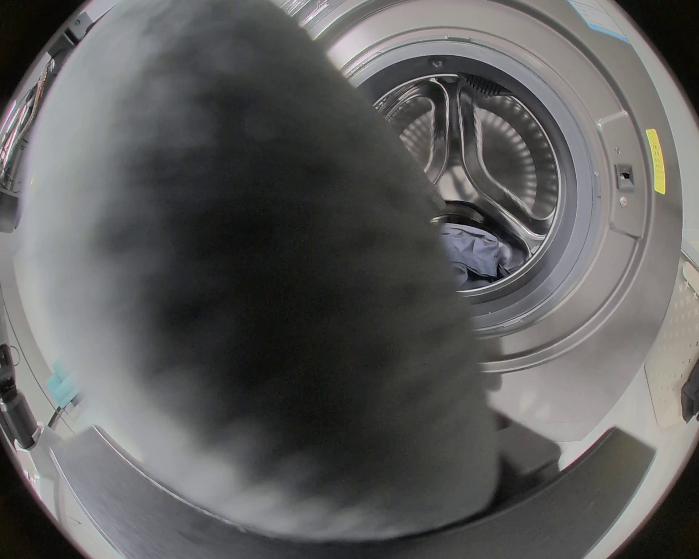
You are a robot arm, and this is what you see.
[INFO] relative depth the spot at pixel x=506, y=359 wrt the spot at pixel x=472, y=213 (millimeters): -188
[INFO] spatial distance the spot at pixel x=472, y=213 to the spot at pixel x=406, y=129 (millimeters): 251
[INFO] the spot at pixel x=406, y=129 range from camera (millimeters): 370
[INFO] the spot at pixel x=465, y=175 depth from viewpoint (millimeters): 334
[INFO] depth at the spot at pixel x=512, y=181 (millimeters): 297
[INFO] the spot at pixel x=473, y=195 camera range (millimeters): 347
